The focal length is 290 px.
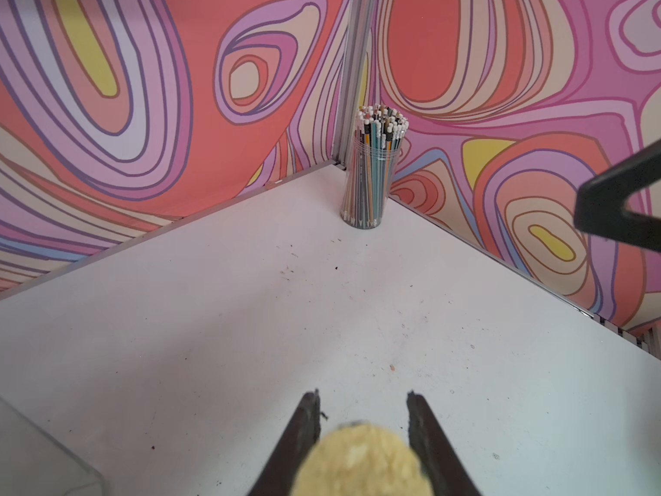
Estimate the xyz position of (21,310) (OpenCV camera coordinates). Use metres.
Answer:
(-0.343, 0.065, 0.363)

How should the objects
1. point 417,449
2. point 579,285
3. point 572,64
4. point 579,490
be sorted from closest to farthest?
point 417,449 → point 579,490 → point 572,64 → point 579,285

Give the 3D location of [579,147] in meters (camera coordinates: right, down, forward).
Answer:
(0.408, -0.154, 0.434)

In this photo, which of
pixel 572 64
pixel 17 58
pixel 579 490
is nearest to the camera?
pixel 579 490

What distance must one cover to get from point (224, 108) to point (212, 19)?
0.113m

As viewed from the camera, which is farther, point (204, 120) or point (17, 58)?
point (204, 120)

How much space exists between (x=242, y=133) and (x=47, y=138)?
255 millimetres

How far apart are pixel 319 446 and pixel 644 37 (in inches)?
23.19

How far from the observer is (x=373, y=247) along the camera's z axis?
512 millimetres

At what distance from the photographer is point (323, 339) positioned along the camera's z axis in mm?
373

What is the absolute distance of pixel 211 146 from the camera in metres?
0.512

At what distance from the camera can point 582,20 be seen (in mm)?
378

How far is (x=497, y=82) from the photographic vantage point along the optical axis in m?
0.478

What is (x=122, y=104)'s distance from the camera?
40.0 centimetres

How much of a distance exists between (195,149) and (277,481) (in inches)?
20.30

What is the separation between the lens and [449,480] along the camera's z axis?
5.9 cm

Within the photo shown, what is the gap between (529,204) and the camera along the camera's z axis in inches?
20.40

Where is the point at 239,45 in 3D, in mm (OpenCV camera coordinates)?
(-139, -296, 467)

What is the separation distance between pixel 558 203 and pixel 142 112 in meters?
0.675

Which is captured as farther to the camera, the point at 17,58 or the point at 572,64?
the point at 572,64

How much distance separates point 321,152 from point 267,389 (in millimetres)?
553

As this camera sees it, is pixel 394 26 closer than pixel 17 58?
No

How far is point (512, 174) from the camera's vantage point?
1.702 feet
